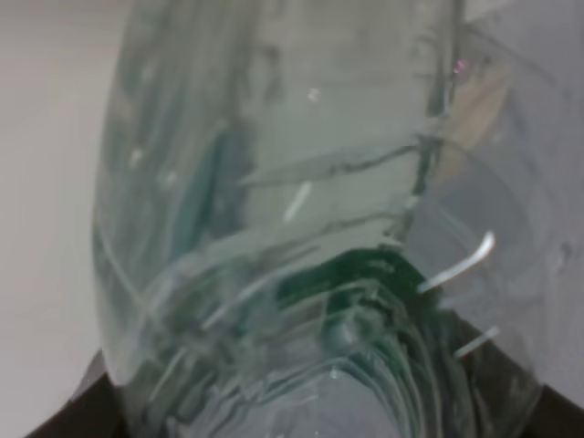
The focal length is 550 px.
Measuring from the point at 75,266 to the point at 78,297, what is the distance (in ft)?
0.067

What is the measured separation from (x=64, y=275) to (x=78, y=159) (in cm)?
6.0

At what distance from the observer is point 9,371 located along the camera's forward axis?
264 mm

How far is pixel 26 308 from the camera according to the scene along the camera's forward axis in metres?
0.244

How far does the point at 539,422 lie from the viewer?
9.2 cm

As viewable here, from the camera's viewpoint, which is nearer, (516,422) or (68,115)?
(516,422)

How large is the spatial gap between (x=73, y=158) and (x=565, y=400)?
0.184 metres

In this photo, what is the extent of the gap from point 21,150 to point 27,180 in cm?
1.2

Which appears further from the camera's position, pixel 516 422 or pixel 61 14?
pixel 61 14

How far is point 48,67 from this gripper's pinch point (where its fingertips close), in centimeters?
14.4

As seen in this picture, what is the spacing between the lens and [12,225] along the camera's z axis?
0.209 m

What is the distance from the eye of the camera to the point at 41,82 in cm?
19.7

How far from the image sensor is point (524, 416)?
0.097 metres

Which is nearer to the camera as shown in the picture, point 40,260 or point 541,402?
point 541,402

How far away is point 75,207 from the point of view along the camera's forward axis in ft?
0.738

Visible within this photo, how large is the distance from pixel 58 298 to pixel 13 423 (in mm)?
188

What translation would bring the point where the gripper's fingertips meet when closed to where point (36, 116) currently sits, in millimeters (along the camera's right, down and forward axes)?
(-93, -66, 77)

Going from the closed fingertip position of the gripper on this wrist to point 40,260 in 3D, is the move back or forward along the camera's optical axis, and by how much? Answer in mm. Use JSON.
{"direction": "forward", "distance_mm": 110}

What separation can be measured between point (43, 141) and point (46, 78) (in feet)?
0.072

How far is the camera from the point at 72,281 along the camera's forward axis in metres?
0.251

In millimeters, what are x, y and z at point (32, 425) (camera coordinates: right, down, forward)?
(-36, 28, 77)

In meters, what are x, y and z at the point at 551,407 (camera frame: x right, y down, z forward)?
(0.041, 0.030, 0.089)

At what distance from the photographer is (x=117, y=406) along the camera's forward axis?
9.9 centimetres

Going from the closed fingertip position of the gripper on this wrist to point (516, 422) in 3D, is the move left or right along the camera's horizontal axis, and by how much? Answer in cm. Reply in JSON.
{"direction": "right", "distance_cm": 3.7}

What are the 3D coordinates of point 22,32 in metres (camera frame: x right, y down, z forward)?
(-0.092, -0.064, 0.190)
